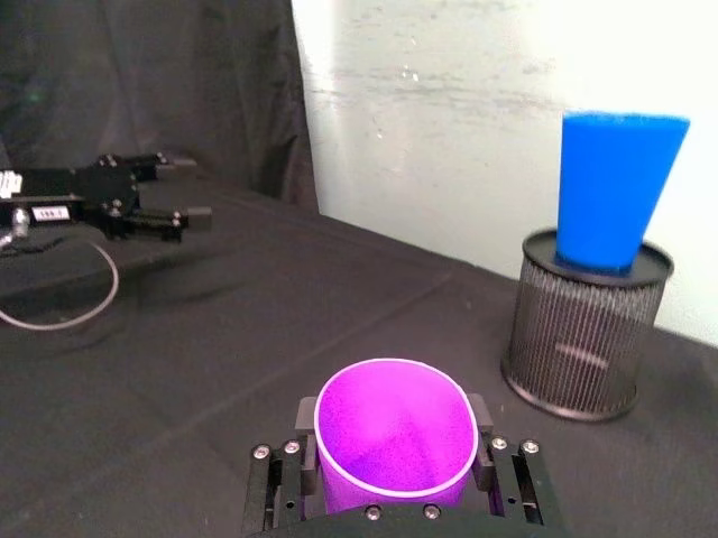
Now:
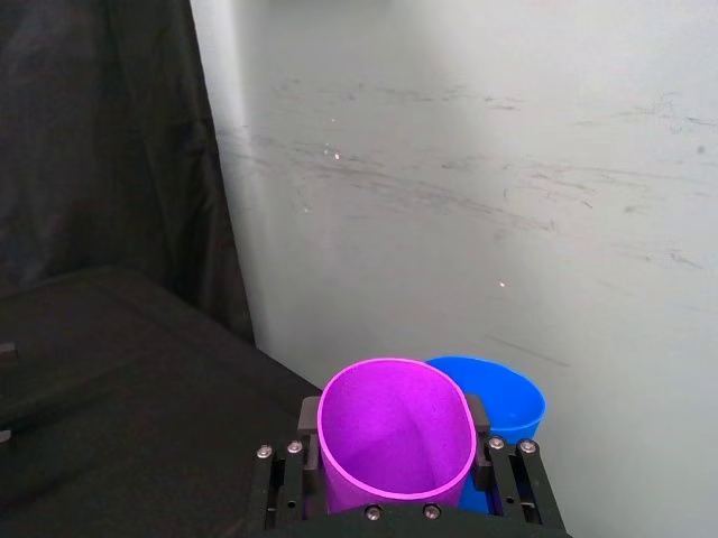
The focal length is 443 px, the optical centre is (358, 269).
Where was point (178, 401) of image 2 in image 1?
[300, 252]
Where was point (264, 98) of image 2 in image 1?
[343, 29]
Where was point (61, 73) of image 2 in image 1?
out of view
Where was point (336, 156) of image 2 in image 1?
[414, 77]
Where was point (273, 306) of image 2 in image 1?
hidden
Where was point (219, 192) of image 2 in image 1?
[297, 121]
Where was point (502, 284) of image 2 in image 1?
hidden
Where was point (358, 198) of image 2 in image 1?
[435, 116]
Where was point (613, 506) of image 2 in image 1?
hidden
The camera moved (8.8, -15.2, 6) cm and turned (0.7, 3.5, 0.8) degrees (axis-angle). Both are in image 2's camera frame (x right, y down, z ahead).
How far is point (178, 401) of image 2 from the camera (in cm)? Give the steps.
Same point in image 1: (300, 252)
Lens distortion: small
Corrected for the turn = (300, 252) rotated by (-0.7, -3.5, -0.8) degrees = (272, 258)
Parallax in y = 258 - 401 = -143 px
Pixels from centre = 258 - 269 = -11 px
Depth = (focal length * move down - pixels from centre * move ahead) / parallax = (443 * (-15.2) - (-11) * 6) / (-143) = (-6733.6 - (-66)) / (-143) = -6667.6 / (-143) = 46.6 cm
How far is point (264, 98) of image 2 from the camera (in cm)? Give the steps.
Same point in image 1: (343, 29)
Lens distortion: small
Corrected for the turn = (343, 29) rotated by (-0.7, -3.5, -0.8) degrees = (313, 35)
Parallax in y = 35 - 98 = -63 px
Pixels from centre = 35 - 269 = -234 px
Depth = (focal length * move down - pixels from centre * move ahead) / parallax = (443 * (-15.2) - (-234) * 6) / (-63) = (-6733.6 - (-1404)) / (-63) = -5329.6 / (-63) = 84.6 cm
